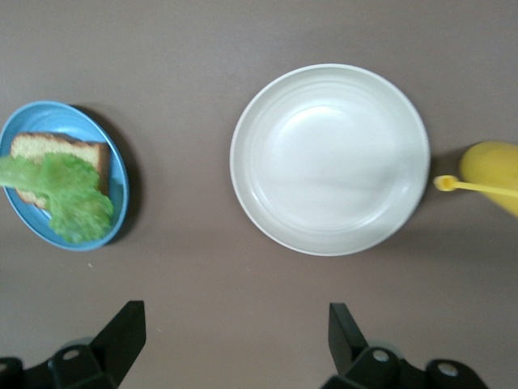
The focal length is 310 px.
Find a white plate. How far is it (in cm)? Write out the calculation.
Pixel: (329, 150)
Edges: (230, 159), (429, 159)
Apparent span = 429 − 230 = 199 px
Real span ≈ 19.8 cm
Depth = focal length × real span ÷ apparent span = 310 × 19.8 ÷ 199 = 30.8 cm
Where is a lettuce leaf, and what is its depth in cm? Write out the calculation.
Pixel: (65, 180)
Edges: (27, 158), (108, 229)
Apparent span = √((108 − 27)² + (229 − 158)²) = 108 px
Real span ≈ 14.3 cm
Depth = focal length × real span ÷ apparent span = 310 × 14.3 ÷ 108 = 41.0 cm
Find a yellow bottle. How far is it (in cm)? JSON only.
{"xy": [490, 164], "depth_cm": 25.1}
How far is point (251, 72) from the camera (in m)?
0.337
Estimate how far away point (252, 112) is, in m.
0.325
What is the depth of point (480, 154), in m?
0.277
